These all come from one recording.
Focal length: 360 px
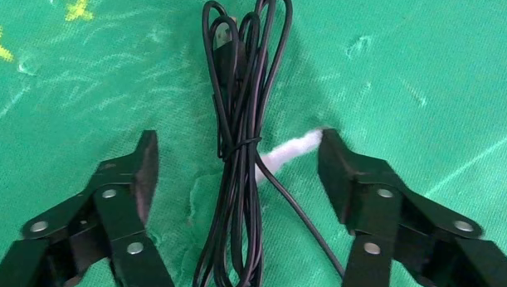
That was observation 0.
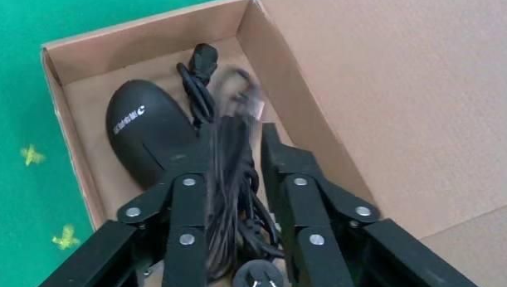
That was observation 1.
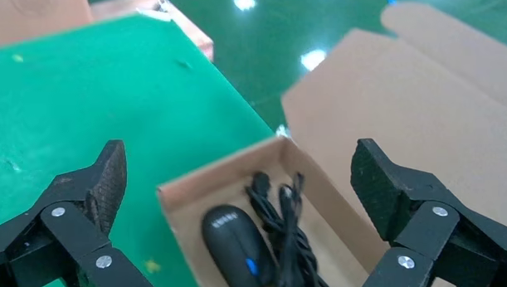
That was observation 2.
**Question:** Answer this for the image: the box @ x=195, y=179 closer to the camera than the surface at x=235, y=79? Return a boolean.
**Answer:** True

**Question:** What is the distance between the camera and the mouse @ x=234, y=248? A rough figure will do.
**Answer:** I'd estimate 39 centimetres.

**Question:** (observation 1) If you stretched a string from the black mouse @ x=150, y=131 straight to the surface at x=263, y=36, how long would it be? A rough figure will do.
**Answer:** Roughly 14 centimetres.

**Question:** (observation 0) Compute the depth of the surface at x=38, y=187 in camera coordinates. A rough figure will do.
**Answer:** Depth: 16 centimetres.

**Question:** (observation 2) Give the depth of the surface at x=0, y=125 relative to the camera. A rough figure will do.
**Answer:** 51 centimetres.

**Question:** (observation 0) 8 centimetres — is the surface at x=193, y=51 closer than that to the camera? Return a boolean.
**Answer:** False

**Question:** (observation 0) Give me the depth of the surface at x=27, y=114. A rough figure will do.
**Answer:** Close to 16 centimetres.

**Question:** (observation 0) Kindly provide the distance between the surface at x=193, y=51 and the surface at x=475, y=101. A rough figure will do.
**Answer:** Just about 14 centimetres.

